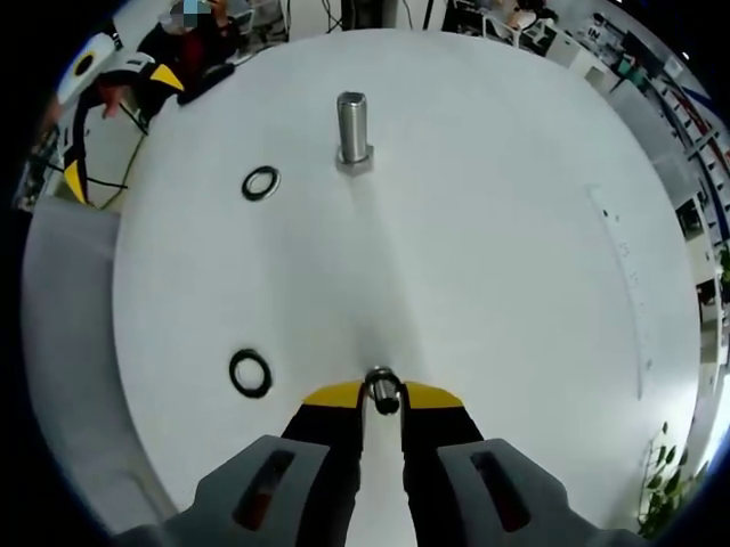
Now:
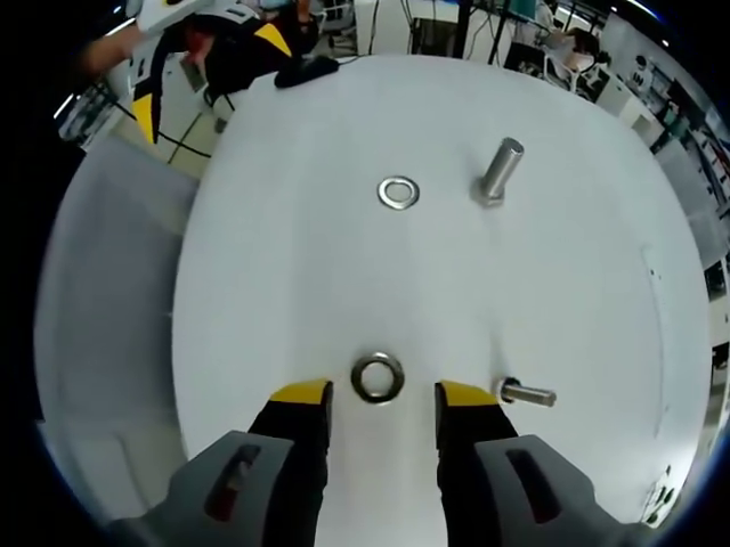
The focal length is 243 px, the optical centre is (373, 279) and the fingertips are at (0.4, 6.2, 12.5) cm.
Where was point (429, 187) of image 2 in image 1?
[290, 169]
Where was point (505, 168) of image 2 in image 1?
[355, 125]
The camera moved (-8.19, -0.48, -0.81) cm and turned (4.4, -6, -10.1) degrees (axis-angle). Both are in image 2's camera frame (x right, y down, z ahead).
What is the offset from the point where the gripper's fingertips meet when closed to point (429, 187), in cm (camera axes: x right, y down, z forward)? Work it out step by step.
Match in image 1: (290, 169)
Lens distortion: too large to triangulate
Depth ≈ 20.0 cm
Right of the camera ≈ 4.9 cm
Down from the camera ≈ -8.1 cm
From the fingertips = (right, down, depth) - fingertips = (4.9, -8.1, 20.0) - (0.4, 6.2, 12.5) = (4.5, -14.3, 7.5) cm
Between the fingers? no
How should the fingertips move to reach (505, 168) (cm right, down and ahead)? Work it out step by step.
Match in image 1: (355, 125)
Lens distortion: too large to triangulate
Depth ≈ 14.9 cm
Right of the camera ≈ 9.9 cm
Down from the camera ≈ -8.4 cm
From the fingertips = (right, down, depth) - fingertips = (9.9, -8.4, 14.9) - (0.4, 6.2, 12.5) = (9.5, -14.6, 2.4) cm
Between the fingers? no
